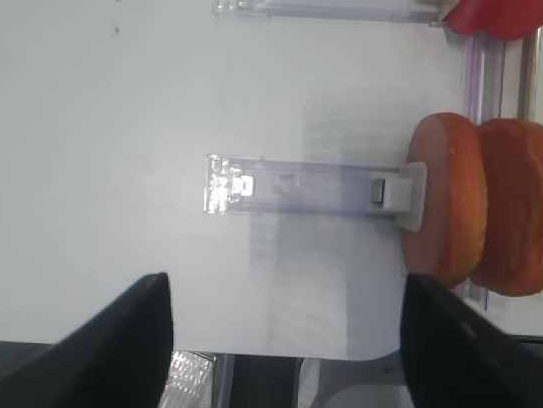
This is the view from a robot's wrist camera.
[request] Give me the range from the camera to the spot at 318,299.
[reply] Roughly 12.9 in.
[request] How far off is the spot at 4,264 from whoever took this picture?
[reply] Estimated at 12.9 in.
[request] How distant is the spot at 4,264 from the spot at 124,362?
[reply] 10.9 in
